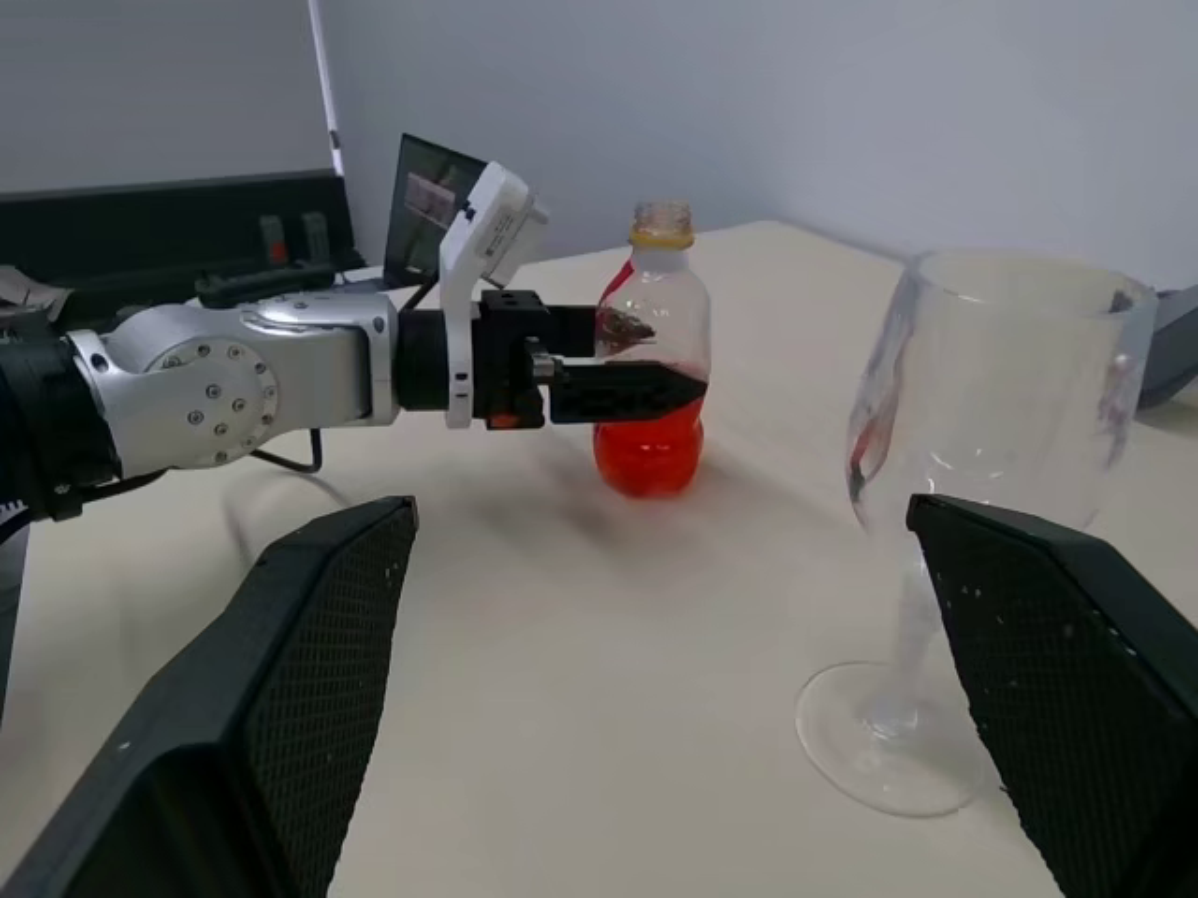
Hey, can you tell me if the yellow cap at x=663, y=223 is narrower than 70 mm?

Yes

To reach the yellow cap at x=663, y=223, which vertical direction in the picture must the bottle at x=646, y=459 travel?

Up

